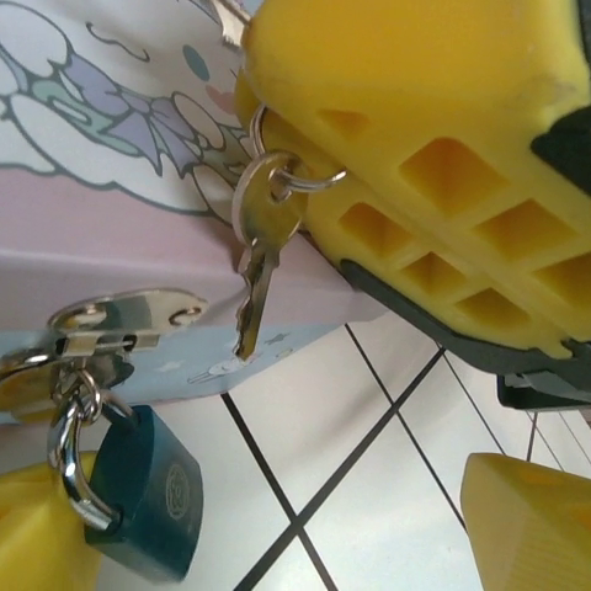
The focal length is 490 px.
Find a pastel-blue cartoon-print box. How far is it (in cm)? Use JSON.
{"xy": [68, 142], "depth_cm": 5.4}
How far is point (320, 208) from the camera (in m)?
0.08
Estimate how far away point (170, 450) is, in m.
0.09
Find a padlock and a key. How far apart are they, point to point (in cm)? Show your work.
Padlock: pixel (139, 505), depth ~ 7.7 cm
Key: pixel (267, 212), depth ~ 6.6 cm
Gap across the image ~ 4.9 cm
Depth gap = 7.7 - 6.6 = 1.1 cm
Straight-line distance = sqrt(gap across the image**2 + depth gap**2) = sqrt(4.9**2 + 1.1**2) = 5.0 cm
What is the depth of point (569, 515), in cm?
6.6
